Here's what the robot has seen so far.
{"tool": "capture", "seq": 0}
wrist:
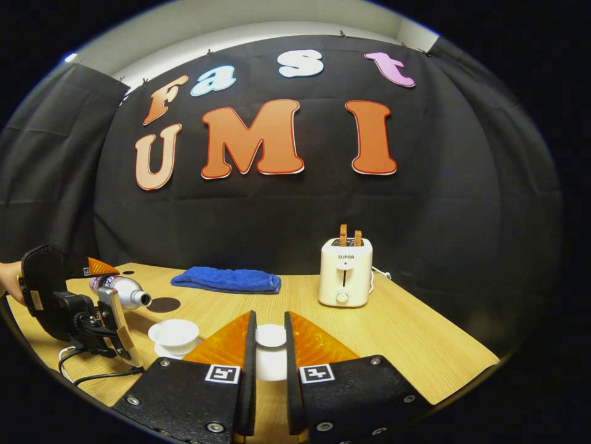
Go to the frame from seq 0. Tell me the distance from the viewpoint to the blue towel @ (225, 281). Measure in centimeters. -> The blue towel @ (225, 281) lies at roughly 54.6cm from the camera.
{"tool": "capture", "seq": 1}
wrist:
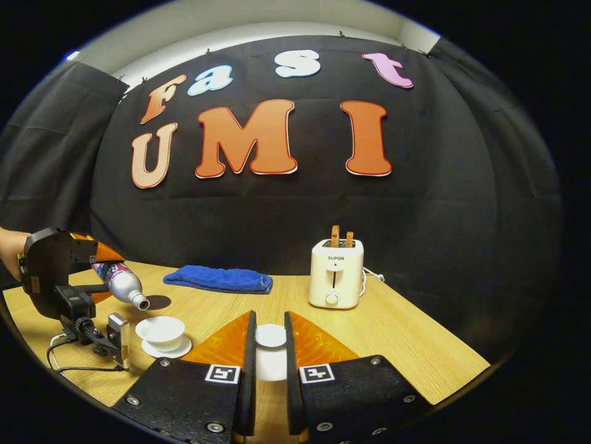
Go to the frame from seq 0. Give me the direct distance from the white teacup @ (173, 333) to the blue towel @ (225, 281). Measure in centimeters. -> A straight line from the white teacup @ (173, 333) to the blue towel @ (225, 281) would be 34.7cm long.
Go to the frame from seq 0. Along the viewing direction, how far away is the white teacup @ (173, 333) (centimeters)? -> Along the camera's viewing axis, the white teacup @ (173, 333) is 20.2cm out.
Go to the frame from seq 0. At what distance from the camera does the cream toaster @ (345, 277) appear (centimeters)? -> The distance from the camera to the cream toaster @ (345, 277) is 40.1cm.
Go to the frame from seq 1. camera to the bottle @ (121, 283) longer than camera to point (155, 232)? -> no
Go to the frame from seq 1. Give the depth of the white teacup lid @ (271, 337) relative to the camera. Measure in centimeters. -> The white teacup lid @ (271, 337) appears at a camera distance of 11.0cm.
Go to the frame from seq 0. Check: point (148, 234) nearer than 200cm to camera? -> yes
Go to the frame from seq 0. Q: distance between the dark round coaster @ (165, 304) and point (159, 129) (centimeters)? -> Measured in 3D, the distance from the dark round coaster @ (165, 304) to point (159, 129) is 84.8cm.
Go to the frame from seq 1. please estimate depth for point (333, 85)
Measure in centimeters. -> The distance from the camera to point (333, 85) is 53.9cm.
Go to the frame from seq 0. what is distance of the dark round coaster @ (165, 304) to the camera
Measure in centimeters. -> The distance between the lens and the dark round coaster @ (165, 304) is 38.6cm.
